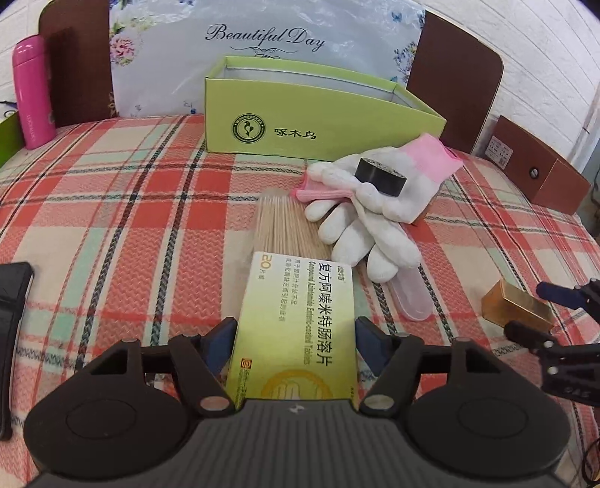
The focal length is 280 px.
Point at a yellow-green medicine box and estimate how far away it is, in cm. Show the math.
Pixel: (300, 330)
Edge pixels: (237, 329), (354, 325)
Apparent size = √((354 − 237)² + (329 − 325)²) = 117 px
Physical size ≈ 5.7 cm
Depth = focal length × physical size ÷ apparent size = 280 × 5.7 ÷ 117 = 13.6 cm
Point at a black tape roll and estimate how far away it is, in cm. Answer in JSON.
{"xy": [381, 176], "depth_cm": 23.1}
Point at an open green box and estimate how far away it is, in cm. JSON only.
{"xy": [300, 116], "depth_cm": 26.4}
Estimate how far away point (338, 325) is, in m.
0.133
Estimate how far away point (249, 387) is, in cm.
11.0
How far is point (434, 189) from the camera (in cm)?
24.5
